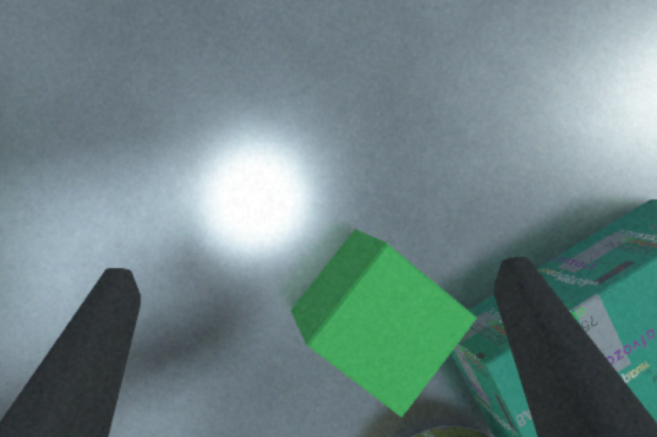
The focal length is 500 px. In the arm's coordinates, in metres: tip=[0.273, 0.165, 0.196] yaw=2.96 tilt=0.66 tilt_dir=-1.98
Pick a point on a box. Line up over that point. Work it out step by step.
Box: at (635, 309)
Spot straight below the gripper: (268, 221)
Gap right in the picture ≈ 0.155 m
Gap up in the picture ≈ -0.041 m
Picture right, in the arm's axes = (cos(yaw), sin(yaw)) = (cos(2.96), sin(2.96)) = (-0.984, 0.181)
Picture up, in the arm's axes = (-sin(yaw), cos(yaw)) = (-0.181, -0.984)
Move = gap right × picture right + gap up × picture up = 0.155 × (-0.984, 0.181) + (-0.041) × (-0.181, -0.984) = (-0.145, 0.068) m
Goal = tip + move = (0.273, 0.165) + (-0.145, 0.068) = (0.128, 0.233) m
Distance to move = √((-0.145)² + 0.068²) = 0.160 m
Already lined up (within 0.02 m)? 0.160 ≥ 0.02, so no
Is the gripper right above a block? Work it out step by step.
Block: at (380, 320)
Spot straight below the gripper: (268, 221)
Gap right in the picture ≈ 0.038 m
Gap up in the picture ≈ -0.037 m
Picture right, in the arm's axes = (cos(yaw), sin(yaw)) = (cos(2.96), sin(2.96)) = (-0.984, 0.181)
Picture up, in the arm's axes = (-sin(yaw), cos(yaw)) = (-0.181, -0.984)
Move = gap right × picture right + gap up × picture up = 0.038 × (-0.984, 0.181) + (-0.037) × (-0.181, -0.984) = (-0.031, 0.043) m
Goal = tip + move = (0.273, 0.165) + (-0.031, 0.043) = (0.242, 0.208) m
Distance to move = √((-0.031)² + 0.043²) = 0.053 m
Lined up (within 0.02 m)? 0.053 ≥ 0.02, so no
